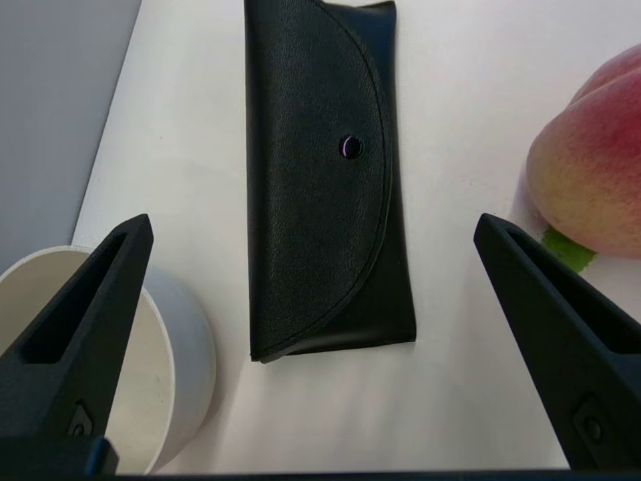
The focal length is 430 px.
Straight-line distance, the case at pixel <320, 187> to the surface at <394, 280>, in inches? No need to be exact.
2
Depth of the surface at <493, 314> from the viewer, in inches? No need to be exact.
8
how far away is the surface at <485, 326> from the camera in this shot
Measure in inches. No need to be exact.
8
